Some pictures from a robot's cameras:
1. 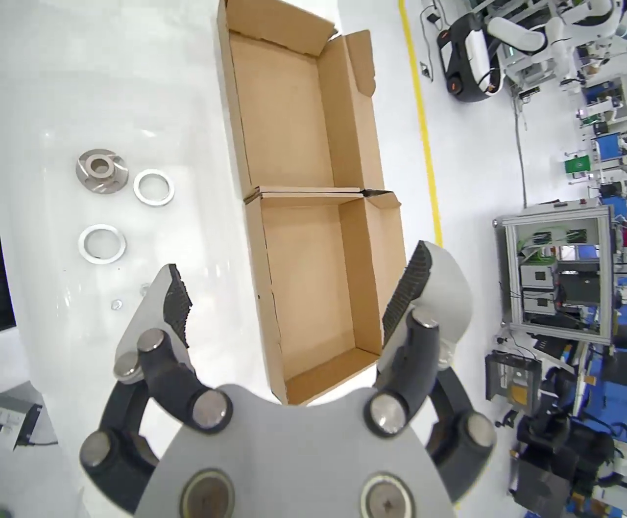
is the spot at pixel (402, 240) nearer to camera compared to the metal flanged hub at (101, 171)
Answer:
No.
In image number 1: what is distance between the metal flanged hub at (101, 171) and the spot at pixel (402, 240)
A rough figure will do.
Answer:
Measured point to point, the metal flanged hub at (101, 171) and the spot at pixel (402, 240) are 0.63 m apart.
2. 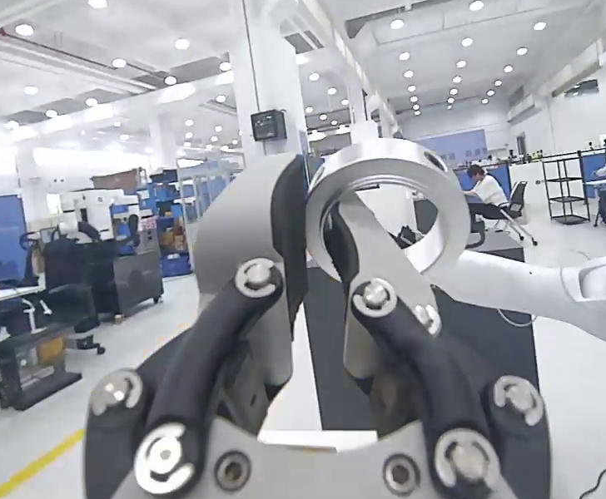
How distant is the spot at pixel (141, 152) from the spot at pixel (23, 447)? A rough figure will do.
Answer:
The spot at pixel (23, 447) and the spot at pixel (141, 152) are 6.03 m apart.
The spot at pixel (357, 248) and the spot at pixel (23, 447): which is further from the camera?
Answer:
Comparing the spot at pixel (23, 447) and the spot at pixel (357, 248), the more distant object is the spot at pixel (23, 447).
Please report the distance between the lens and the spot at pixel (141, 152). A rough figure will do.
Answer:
Judging by eye, the spot at pixel (141, 152) is 7.34 m from the camera.
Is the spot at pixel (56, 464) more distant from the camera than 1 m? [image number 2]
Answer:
Yes.
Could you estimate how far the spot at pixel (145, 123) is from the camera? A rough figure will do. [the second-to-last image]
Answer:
The estimated depth of the spot at pixel (145, 123) from the camera is 0.32 m.
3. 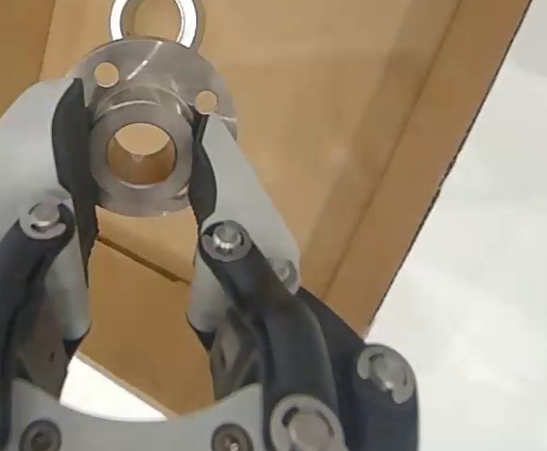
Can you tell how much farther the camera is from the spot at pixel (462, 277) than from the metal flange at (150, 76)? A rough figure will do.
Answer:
How much farther the spot at pixel (462, 277) is than the metal flange at (150, 76) from the camera: 0.13 m.
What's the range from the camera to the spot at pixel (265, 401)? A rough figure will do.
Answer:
In camera coordinates, the spot at pixel (265, 401) has a depth of 0.07 m.
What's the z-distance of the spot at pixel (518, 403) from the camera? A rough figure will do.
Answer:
From the viewpoint of this photo, the spot at pixel (518, 403) is 0.27 m away.
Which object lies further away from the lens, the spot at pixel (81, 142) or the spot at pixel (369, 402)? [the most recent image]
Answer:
As for the spot at pixel (81, 142) and the spot at pixel (369, 402), the farther away is the spot at pixel (81, 142).
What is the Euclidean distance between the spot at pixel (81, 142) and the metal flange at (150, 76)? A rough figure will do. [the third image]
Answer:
Between the spot at pixel (81, 142) and the metal flange at (150, 76), the distance is 0.03 m.
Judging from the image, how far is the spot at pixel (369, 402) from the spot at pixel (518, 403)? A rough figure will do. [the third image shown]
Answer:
Between the spot at pixel (369, 402) and the spot at pixel (518, 403), the distance is 0.22 m.
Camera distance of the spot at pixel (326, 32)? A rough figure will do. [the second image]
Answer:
The range from the camera to the spot at pixel (326, 32) is 6.17 m.
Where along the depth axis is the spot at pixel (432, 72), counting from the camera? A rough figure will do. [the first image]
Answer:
The estimated depth of the spot at pixel (432, 72) from the camera is 1.92 m.
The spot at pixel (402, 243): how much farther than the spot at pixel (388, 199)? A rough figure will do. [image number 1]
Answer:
The front-to-back separation from the spot at pixel (388, 199) back to the spot at pixel (402, 243) is 0.13 m.
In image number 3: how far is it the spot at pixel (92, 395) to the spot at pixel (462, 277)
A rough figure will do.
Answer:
distance from the spot at pixel (92, 395) to the spot at pixel (462, 277) is roughly 0.26 m
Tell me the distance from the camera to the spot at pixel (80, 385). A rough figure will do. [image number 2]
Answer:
The spot at pixel (80, 385) lies at roughly 2.99 m from the camera.
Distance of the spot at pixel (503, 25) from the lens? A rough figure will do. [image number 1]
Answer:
In camera coordinates, the spot at pixel (503, 25) has a depth of 1.66 m.
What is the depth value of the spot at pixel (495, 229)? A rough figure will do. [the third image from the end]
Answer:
Looking through the camera, the spot at pixel (495, 229) is about 2.42 m away.
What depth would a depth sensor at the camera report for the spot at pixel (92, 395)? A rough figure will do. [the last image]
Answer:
The estimated depth of the spot at pixel (92, 395) from the camera is 0.34 m.
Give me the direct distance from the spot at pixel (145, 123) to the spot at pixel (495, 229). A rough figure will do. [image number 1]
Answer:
In the real scene, the spot at pixel (145, 123) and the spot at pixel (495, 229) are separated by 3.15 m, point to point.
